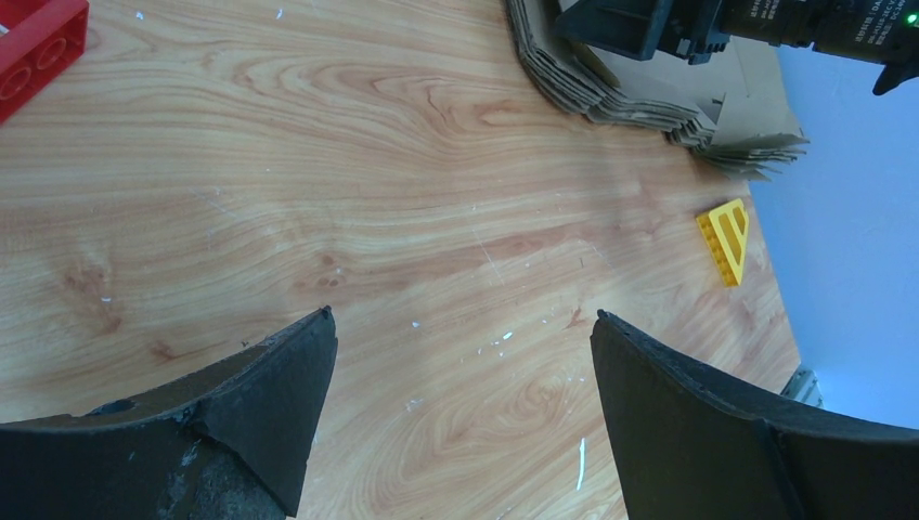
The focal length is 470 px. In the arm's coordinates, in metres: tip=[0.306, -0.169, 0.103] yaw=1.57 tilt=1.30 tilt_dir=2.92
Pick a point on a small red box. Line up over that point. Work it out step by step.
Small red box: at (42, 31)
Spot straight below the gripper: (335, 352)
Error right in the image ≈ -0.123 m
Error up in the image ≈ 0.082 m
Image right, in the arm's axes = (cos(yaw), sin(yaw)) = (cos(1.57), sin(1.57)) = (0.001, 1.000)
Image up, in the arm's axes = (-sin(yaw), cos(yaw)) = (-1.000, 0.001)
Move = error right × image right + error up × image up = -0.123 × (0.001, 1.000) + 0.082 × (-1.000, 0.001) = (-0.082, -0.123) m
Target = tip + move = (0.306, -0.169) + (-0.082, -0.123) = (0.224, -0.292) m
Length of the move = √((-0.082)² + (-0.123)²) = 0.148 m
Already lined up (within 0.02 m)? 0.148 ≥ 0.02, so no
